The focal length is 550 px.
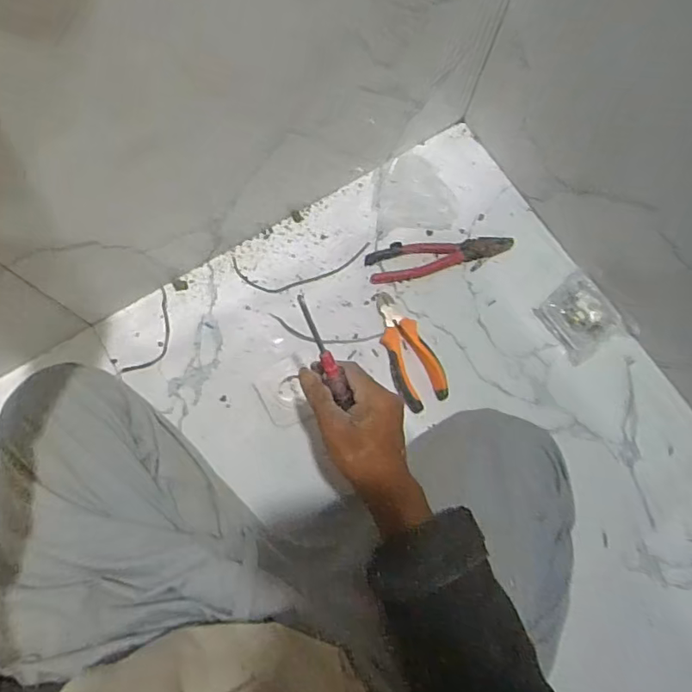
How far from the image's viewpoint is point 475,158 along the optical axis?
770 millimetres

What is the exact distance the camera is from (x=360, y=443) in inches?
18.17

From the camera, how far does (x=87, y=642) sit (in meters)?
0.469

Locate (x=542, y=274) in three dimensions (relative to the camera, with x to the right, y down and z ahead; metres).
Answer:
(0.263, -0.096, 0.734)

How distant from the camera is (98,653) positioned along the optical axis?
46.1 cm

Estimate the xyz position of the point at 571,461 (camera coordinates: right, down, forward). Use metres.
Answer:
(0.286, 0.147, 0.697)

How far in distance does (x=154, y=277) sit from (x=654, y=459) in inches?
29.17

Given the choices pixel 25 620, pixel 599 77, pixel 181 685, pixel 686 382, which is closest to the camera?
pixel 181 685

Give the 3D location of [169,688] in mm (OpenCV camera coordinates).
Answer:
(-113, 219, 352)

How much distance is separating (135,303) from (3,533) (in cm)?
30.2

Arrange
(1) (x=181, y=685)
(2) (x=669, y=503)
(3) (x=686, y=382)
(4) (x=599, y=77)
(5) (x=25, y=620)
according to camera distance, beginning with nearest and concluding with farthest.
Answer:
1. (1) (x=181, y=685)
2. (5) (x=25, y=620)
3. (4) (x=599, y=77)
4. (3) (x=686, y=382)
5. (2) (x=669, y=503)

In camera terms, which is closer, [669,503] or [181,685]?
[181,685]

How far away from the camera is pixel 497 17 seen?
1.984ft

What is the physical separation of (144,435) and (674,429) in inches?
25.65

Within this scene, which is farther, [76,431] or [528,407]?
[528,407]

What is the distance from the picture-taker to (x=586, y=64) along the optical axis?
662mm

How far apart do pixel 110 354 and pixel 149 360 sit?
0.154 ft

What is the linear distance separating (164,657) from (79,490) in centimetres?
18.5

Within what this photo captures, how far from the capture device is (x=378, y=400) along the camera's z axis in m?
0.477

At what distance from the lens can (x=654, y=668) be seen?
2.407 feet

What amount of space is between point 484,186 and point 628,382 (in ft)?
1.063

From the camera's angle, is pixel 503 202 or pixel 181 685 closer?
pixel 181 685

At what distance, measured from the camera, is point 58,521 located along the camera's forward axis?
49.2cm
